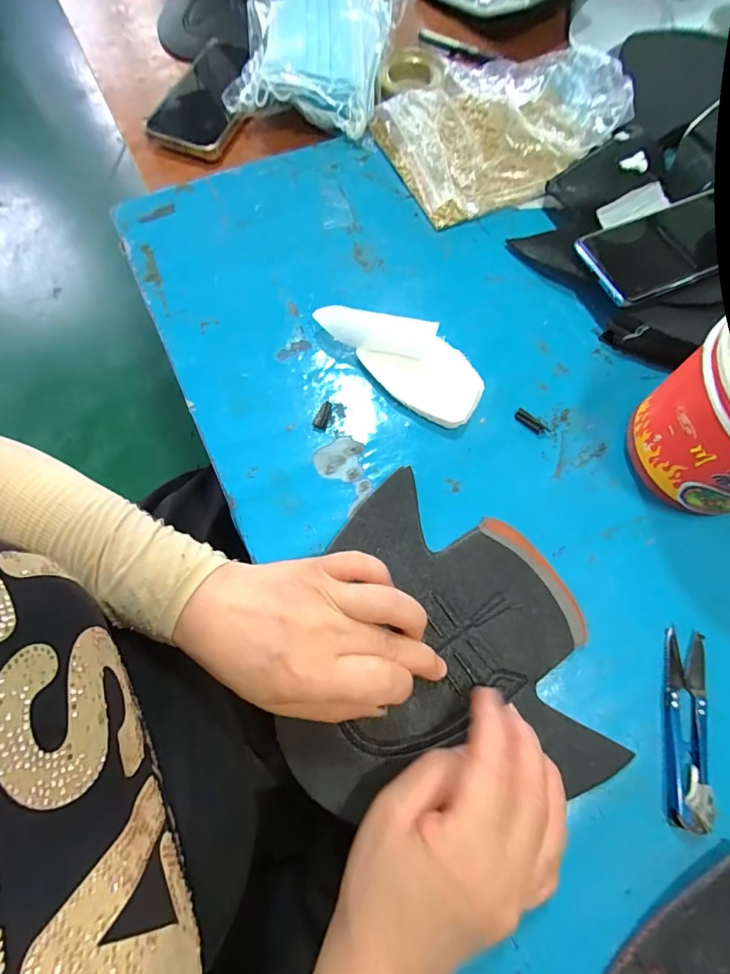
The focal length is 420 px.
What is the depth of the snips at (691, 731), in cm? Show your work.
Endpoints: (674, 629), (683, 830)
Physical span ≈ 11.7 cm
Apparent span = √((683 − 674)² + (830 − 629)²) = 201 px
Depth = focal length × physical span ÷ apparent span = 420 × 11.7 ÷ 201 = 24.4 cm
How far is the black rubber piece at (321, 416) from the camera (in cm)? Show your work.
Endpoints: (329, 401), (316, 430)
Physical span ≈ 2.3 cm
Apparent span = √((329 − 316)² + (430 − 401)²) = 32 px
Depth = focal length × physical span ÷ apparent span = 420 × 2.3 ÷ 32 = 30.2 cm
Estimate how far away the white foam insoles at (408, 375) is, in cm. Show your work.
Endpoints: (335, 305), (460, 426)
Physical span ≈ 13.2 cm
Apparent span = √((460 − 335)² + (426 − 305)²) = 174 px
Depth = focal length × physical span ÷ apparent span = 420 × 13.2 ÷ 174 = 31.9 cm
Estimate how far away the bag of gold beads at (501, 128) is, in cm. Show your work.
Endpoints: (407, 190), (618, 61)
Physical span ≈ 23.2 cm
Apparent span = √((618 − 407)² + (190 − 61)²) = 247 px
Depth = focal length × physical span ÷ apparent span = 420 × 23.2 ÷ 247 = 39.4 cm
